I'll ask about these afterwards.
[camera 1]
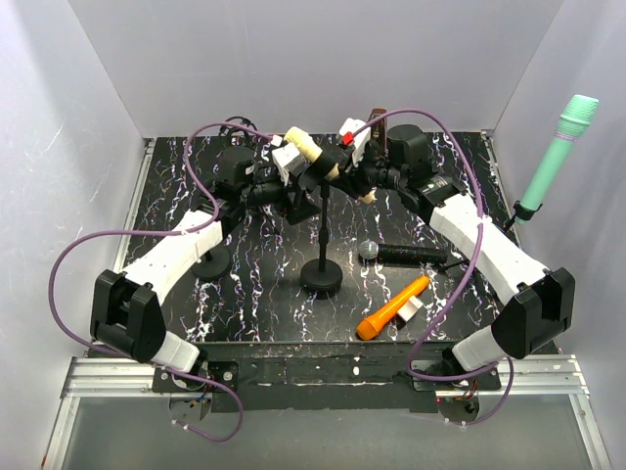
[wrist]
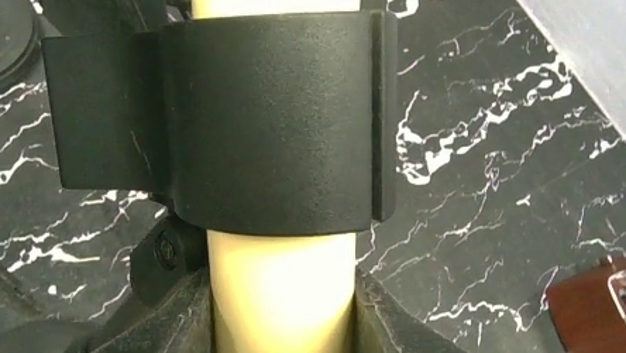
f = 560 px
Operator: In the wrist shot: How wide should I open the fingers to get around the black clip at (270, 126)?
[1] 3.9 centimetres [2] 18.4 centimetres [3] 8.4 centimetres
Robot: 1
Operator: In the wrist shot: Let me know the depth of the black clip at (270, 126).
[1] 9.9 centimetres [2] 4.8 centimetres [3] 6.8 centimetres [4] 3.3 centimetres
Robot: 1
